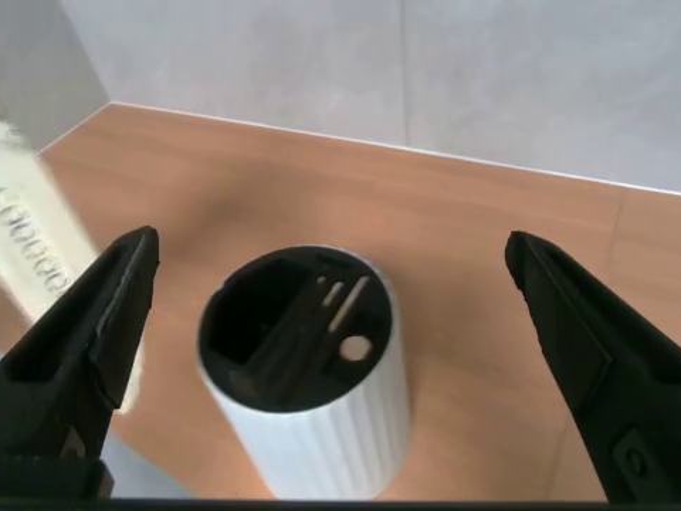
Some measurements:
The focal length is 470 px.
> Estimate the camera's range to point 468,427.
18.9 in
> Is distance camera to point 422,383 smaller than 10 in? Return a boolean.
false
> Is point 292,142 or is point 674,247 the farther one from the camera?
point 292,142
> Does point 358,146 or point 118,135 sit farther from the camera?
point 118,135
